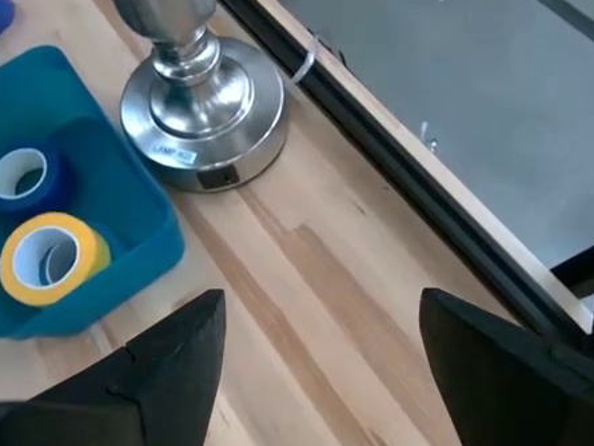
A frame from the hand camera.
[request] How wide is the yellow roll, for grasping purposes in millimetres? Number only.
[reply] 62
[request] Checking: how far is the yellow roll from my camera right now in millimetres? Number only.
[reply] 275
